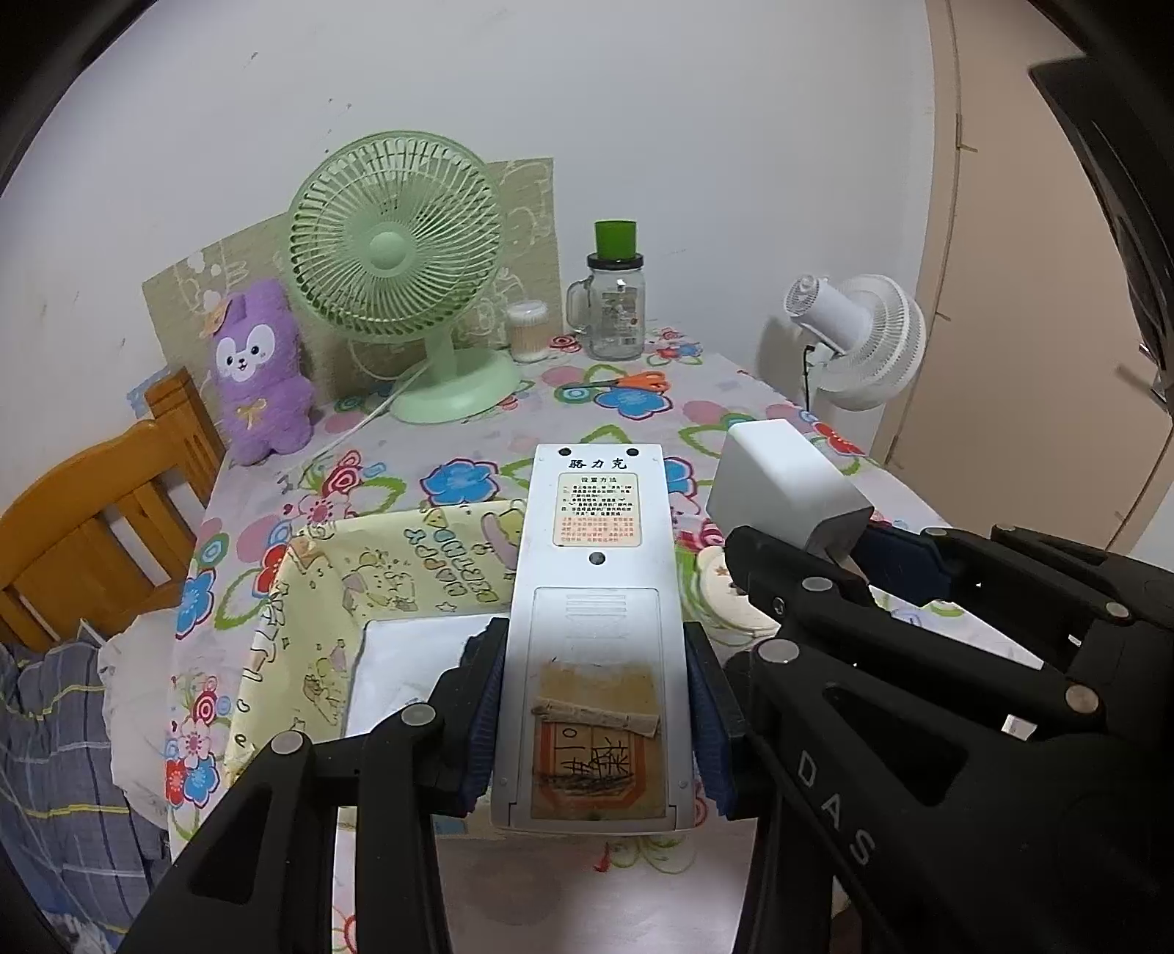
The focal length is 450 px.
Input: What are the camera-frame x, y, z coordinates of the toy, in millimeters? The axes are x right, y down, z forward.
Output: (-387, -160, 399)
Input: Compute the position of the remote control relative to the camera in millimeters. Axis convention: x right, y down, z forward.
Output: (1, 28, 105)
